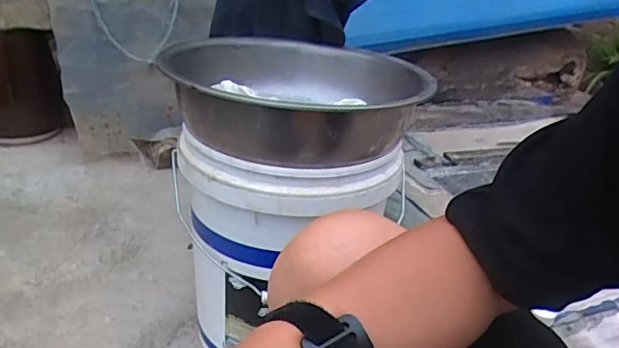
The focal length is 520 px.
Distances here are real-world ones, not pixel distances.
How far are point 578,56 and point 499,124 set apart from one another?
0.639m

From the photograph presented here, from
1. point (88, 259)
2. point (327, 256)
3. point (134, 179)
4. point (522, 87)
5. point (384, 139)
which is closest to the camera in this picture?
point (327, 256)

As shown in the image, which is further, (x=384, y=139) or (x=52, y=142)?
(x=52, y=142)

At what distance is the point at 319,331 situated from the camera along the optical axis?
28.0 centimetres

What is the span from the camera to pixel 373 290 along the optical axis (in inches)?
12.14

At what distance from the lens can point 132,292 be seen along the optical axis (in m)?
0.961

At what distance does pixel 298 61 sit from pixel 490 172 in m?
0.616

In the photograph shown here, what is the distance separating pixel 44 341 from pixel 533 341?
2.498 feet

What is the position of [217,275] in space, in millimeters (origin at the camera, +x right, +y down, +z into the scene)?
(-127, 139, 720)

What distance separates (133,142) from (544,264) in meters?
1.309

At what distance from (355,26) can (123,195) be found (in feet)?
2.399

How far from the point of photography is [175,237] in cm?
111.7

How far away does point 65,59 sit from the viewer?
1307 mm

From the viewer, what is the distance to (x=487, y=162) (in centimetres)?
128.1

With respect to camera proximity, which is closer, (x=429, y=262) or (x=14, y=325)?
(x=429, y=262)

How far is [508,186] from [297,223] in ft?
1.130

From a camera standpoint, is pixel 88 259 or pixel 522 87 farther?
pixel 522 87

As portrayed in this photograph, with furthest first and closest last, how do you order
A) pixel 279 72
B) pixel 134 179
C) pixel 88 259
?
1. pixel 134 179
2. pixel 88 259
3. pixel 279 72

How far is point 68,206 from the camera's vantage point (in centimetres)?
120.9

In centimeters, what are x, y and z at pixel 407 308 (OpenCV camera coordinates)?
(5.7, 7.8, 30.5)

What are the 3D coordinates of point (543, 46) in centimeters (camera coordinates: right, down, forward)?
(84.4, -45.9, 188.8)

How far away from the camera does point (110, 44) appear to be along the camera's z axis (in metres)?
1.319

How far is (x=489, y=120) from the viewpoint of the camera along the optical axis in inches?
61.57
